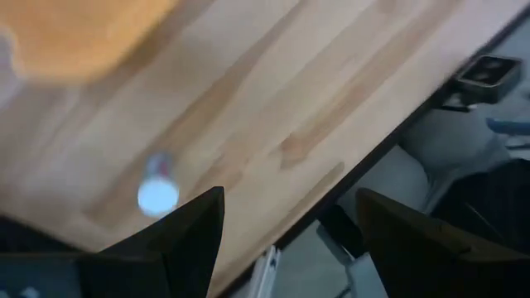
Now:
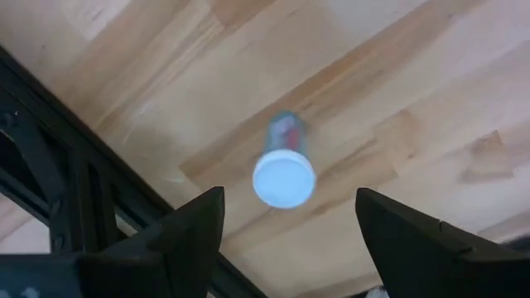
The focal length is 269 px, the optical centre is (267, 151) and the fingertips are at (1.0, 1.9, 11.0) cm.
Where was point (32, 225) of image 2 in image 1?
out of view
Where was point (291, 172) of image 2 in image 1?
[161, 191]
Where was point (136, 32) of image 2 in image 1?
[19, 124]
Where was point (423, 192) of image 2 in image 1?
[263, 181]
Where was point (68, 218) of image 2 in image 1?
out of view
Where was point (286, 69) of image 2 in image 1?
[148, 125]
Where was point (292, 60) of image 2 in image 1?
[150, 119]
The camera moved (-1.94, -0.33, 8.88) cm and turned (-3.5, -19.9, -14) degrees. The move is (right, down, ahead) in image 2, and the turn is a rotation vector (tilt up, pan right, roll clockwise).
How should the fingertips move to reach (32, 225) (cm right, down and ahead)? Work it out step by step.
In image 1: out of view, so can't triangulate
Depth: about 21.0 cm
Right of the camera: about -18.6 cm
Down from the camera: about 5.9 cm
From the fingertips = (right, down, depth) - fingertips = (-18.6, 5.9, 21.0) - (1.0, 1.9, 11.0) = (-19.6, 4.0, 10.0) cm
Would closing now pinch that exact spot? no
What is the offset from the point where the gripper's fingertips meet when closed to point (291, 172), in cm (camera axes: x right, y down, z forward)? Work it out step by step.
In image 1: (161, 191)
Lens distortion: small
Without the rotation = (161, 191) rotated by (3.5, 19.9, 14) degrees = (255, 158)
Disparity in x = 255 - 291 = -36 px
Pixels from centre = 255 - 267 = -12 px
Depth = (focal length * move right - pixels from centre * move ahead) / disparity = (269 * (-1.94) - (-12) * 8.88) / (-36) = (-521.86 - (-106.56)) / (-36) = -415.3 / (-36) = 11.5 cm
Right of the camera = (x - centre x) * depth / focal length = (291 - 267) * 11.5 / 269 = 1.0 cm
Down from the camera = (y - centre y) * depth / focal length = (172 - 151) * 11.5 / 269 = 0.9 cm
From the fingertips = (right, down, depth) - fingertips = (1.0, 0.9, 11.5) - (1.0, 1.9, 11.0) = (0.0, -1.0, 0.5) cm
Would closing now pinch that exact spot? maybe
